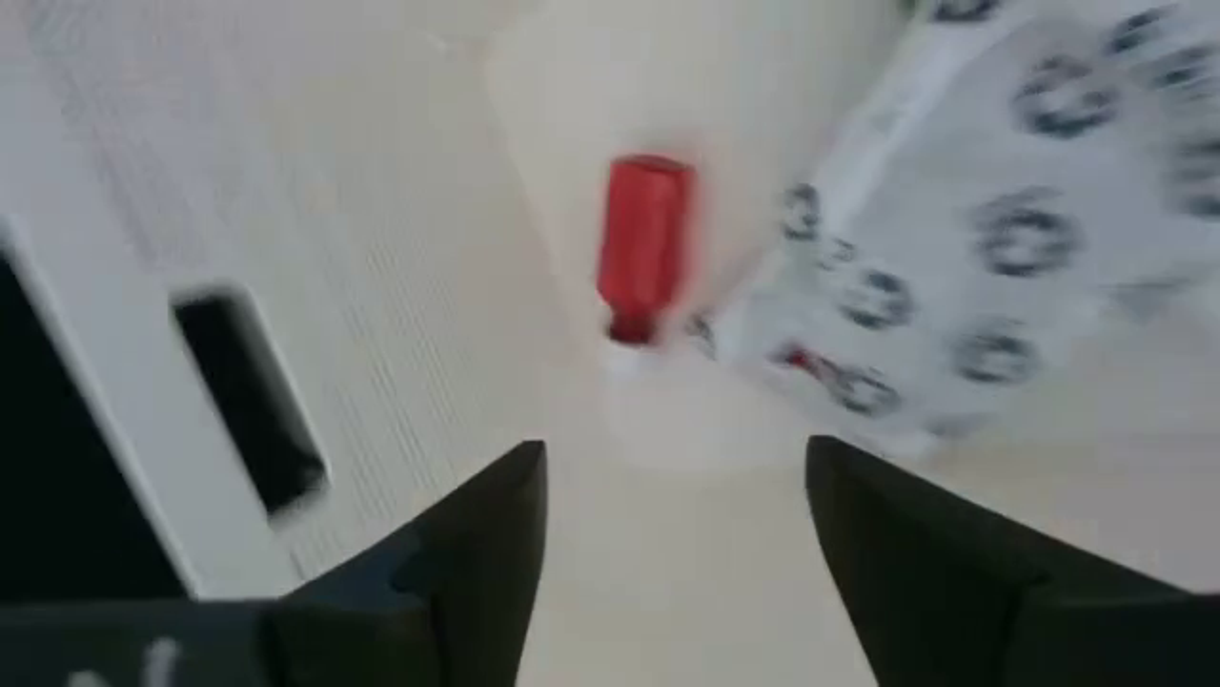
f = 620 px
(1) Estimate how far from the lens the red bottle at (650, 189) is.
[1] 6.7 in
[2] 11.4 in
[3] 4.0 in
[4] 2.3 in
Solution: [2] 11.4 in
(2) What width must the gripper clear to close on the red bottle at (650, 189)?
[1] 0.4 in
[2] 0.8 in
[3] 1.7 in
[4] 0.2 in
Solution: [3] 1.7 in
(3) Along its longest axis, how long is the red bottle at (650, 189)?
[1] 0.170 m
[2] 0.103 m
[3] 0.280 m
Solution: [2] 0.103 m
